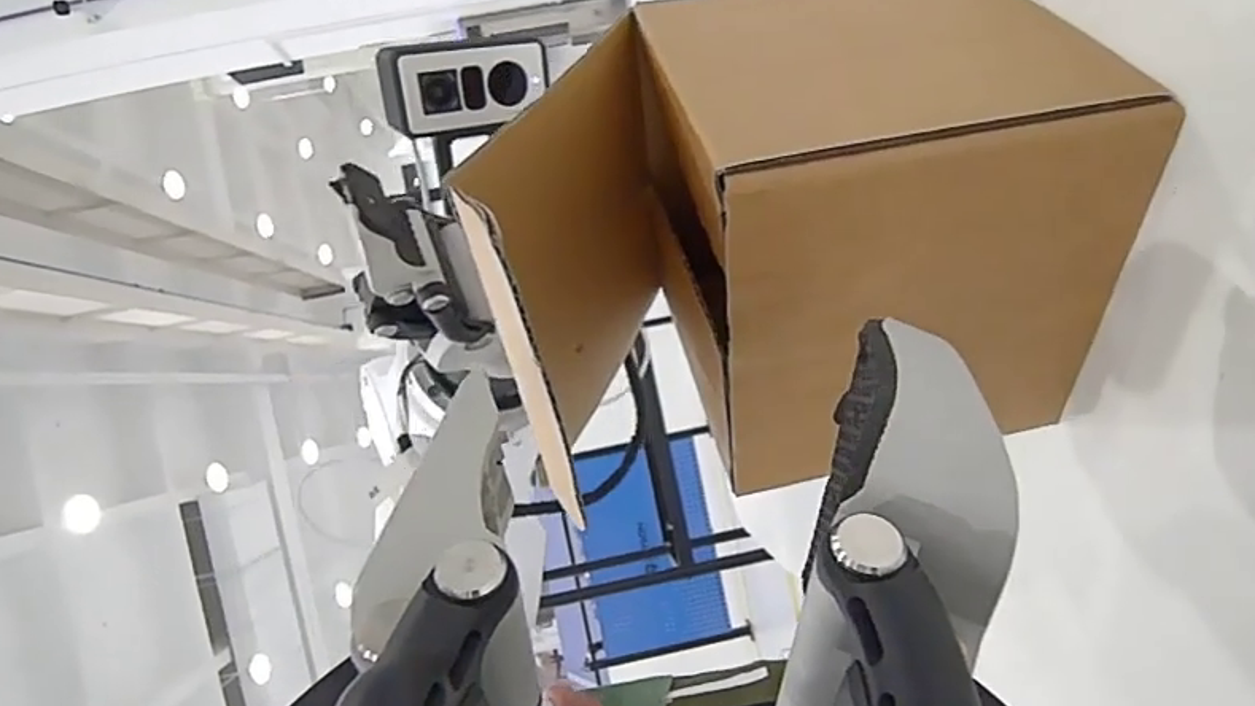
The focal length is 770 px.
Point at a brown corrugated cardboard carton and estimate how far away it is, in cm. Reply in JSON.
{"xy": [808, 162], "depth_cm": 11.9}
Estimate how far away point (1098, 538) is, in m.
0.178
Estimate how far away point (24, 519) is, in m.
3.734
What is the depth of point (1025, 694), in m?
0.229
